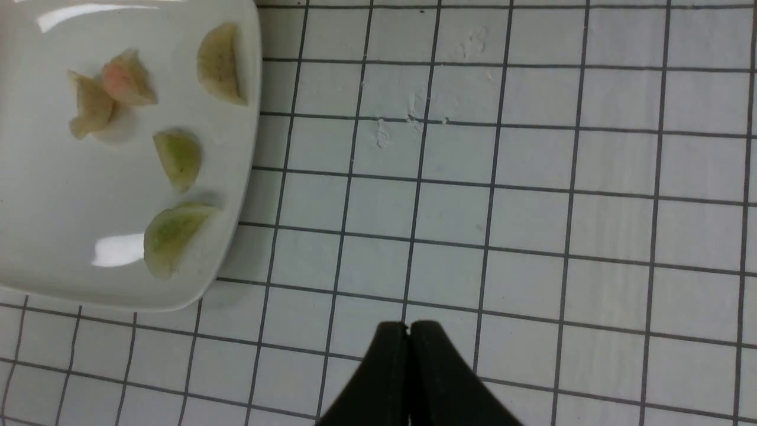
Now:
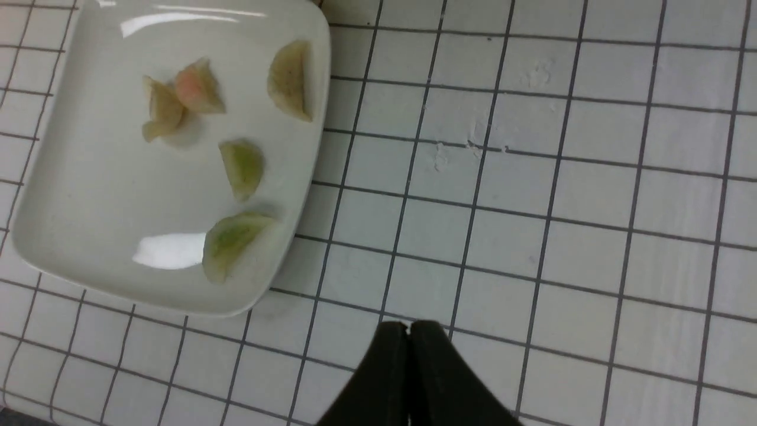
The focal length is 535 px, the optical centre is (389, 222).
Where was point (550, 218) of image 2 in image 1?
[494, 185]
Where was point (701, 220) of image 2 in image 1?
[639, 176]
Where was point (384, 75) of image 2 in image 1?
[319, 54]
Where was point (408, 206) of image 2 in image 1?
[353, 185]
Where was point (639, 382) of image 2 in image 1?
[588, 338]
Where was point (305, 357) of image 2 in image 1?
[261, 344]
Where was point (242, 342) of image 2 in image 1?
[195, 334]
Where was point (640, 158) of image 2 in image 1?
[577, 120]
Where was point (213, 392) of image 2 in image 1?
[170, 386]
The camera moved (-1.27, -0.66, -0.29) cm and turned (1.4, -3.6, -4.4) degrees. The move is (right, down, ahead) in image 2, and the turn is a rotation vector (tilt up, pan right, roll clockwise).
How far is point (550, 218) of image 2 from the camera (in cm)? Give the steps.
Match in image 1: (494, 185)
Lens distortion: small
Corrected for the turn = (494, 185) rotated by (-1.4, 3.6, 4.4) degrees = (531, 207)
Shift in x = 531 - 550 = -19 px
Pixels from centre = 531 - 389 = 142 px
Depth = (focal length * move right - pixels from centre * move ahead) / shift = (535 * (-1.27) - 142 * (-0.29)) / (-19) = (-679.45 - (-41.18)) / (-19) = -638.27 / (-19) = 33.6 cm
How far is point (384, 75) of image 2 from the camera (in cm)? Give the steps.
Match in image 1: (319, 54)
Lens distortion: small
Corrected for the turn = (319, 54) rotated by (-1.4, 3.6, 4.4) degrees = (366, 66)
Shift in x = 366 - 384 = -18 px
Pixels from centre = 366 - 389 = -23 px
Depth = (focal length * move right - pixels from centre * move ahead) / shift = (535 * (-1.27) - (-23) * (-0.29)) / (-18) = (-679.45 - 6.67) / (-18) = -686.12 / (-18) = 38.1 cm
